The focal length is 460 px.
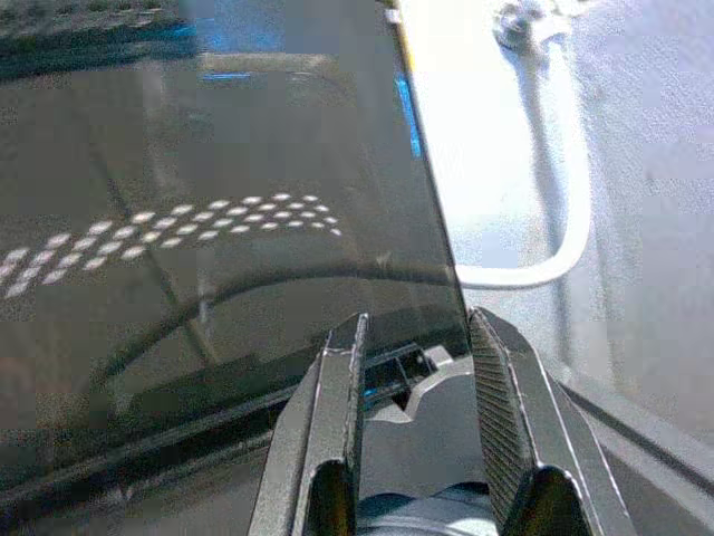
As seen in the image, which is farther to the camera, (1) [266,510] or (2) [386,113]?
(2) [386,113]

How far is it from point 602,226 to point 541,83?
209 millimetres

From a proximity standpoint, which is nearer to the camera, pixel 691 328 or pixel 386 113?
pixel 386 113

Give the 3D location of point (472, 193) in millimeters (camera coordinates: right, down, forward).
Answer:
(132, -87, 535)

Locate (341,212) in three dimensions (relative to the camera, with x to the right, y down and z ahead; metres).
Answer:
(-0.012, -0.033, 0.277)

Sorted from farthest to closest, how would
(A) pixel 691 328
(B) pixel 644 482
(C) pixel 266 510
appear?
(A) pixel 691 328, (B) pixel 644 482, (C) pixel 266 510

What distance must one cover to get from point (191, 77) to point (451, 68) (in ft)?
1.13

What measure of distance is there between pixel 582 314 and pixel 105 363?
587 millimetres

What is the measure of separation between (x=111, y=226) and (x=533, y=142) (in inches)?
19.00

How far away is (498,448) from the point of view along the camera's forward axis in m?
0.08

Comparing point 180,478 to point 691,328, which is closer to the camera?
point 180,478

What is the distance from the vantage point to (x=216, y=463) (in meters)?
0.27

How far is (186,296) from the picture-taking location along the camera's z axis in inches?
10.16

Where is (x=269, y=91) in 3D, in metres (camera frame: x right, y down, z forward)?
(-0.051, -0.098, 0.252)

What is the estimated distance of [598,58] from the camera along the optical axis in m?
0.55

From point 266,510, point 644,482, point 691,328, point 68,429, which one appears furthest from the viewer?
point 691,328

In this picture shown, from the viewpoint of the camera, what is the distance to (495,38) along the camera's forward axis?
0.52 metres

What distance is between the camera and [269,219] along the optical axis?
0.868 feet

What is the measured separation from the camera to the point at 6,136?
8.41 inches

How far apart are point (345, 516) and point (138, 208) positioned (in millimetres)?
215

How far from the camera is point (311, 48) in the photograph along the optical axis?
257mm

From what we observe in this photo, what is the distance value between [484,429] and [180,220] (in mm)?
209

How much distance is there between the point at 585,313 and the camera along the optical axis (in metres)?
0.63
